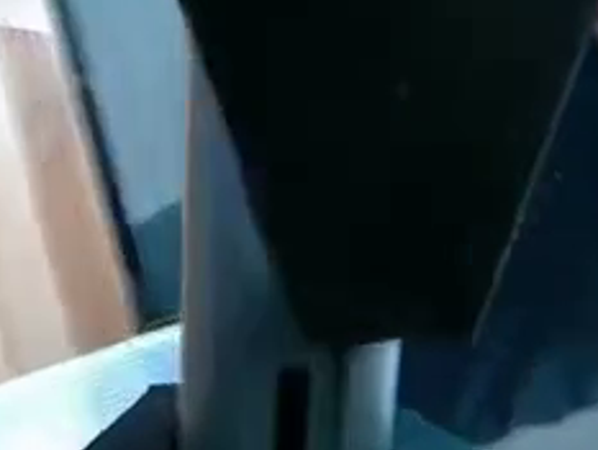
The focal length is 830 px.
Q1. Estimate the camera's range to the spot at pixel 16,286. Use centimetres.
A1. 41.4 centimeters or so.

Q2. I need the actual distance from the spot at pixel 21,405 to the spot at pixel 14,348, not the on-screen one. Use centimetres.
A2. About 4.4 centimeters, straight-line.

Q3. Please tell me the depth of the spot at pixel 14,271 as seen from the camera. Use centimetres.
A3. About 41.6 centimeters.

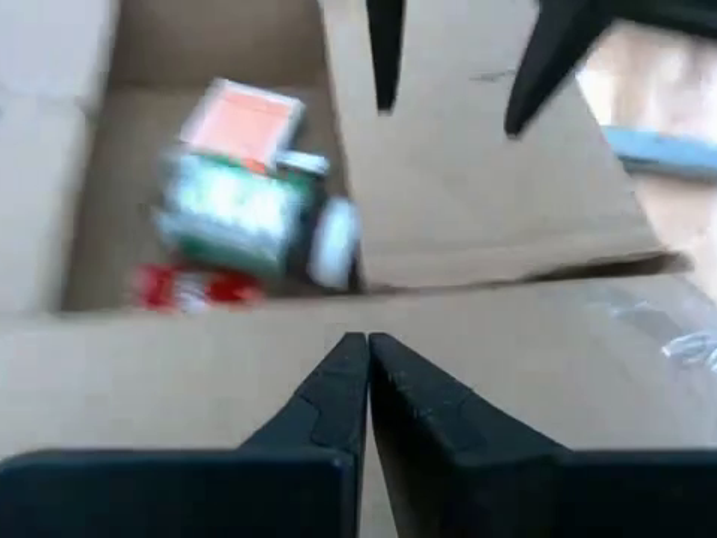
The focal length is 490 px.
Q4. Estimate the camera's range to the spot at pixel 702,108. Use centimetres.
A4. 44.5 centimeters or so.

Q5. I need the actual distance from the spot at pixel 371,120 to the spot at pixel 436,484, not the on-screen one. Use centimetres.
A5. About 22.3 centimeters, straight-line.

Q6. Please tell me the depth of the spot at pixel 421,220 as seen from the camera. Use centimetres.
A6. About 22.7 centimeters.

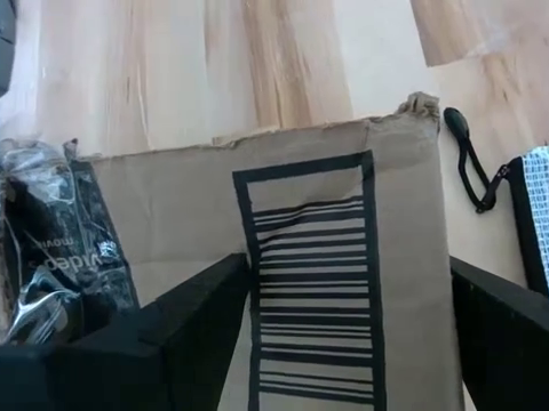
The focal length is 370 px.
Q7. Estimate the camera's range to the spot at pixel 520,150. Use centimetres.
A7. 17.5 centimeters or so.

Q8. I need the actual distance from the spot at pixel 122,332 to the spot at pixel 509,352, not the on-screen one. Use centimetres.
A8. About 7.1 centimeters, straight-line.

Q9. Please tell me the depth of the spot at pixel 408,290 as seen from the camera. Use centimetres.
A9. About 9.4 centimeters.

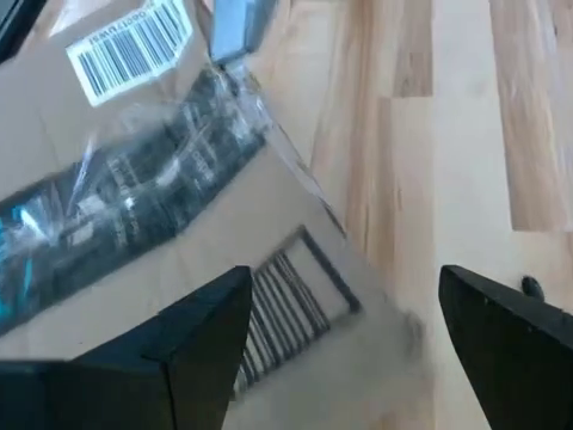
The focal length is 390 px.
Q10. Estimate the camera's range to the spot at pixel 542,393. Use centimetres.
A10. 6.4 centimeters or so.

Q11. I need the actual distance from the spot at pixel 544,48 to the spot at pixel 503,100, not the on-screen one. Use centimetres.
A11. About 5.9 centimeters, straight-line.

Q12. Please tell me the depth of the spot at pixel 544,48 as seen from the camera. Use centimetres.
A12. About 27.6 centimeters.

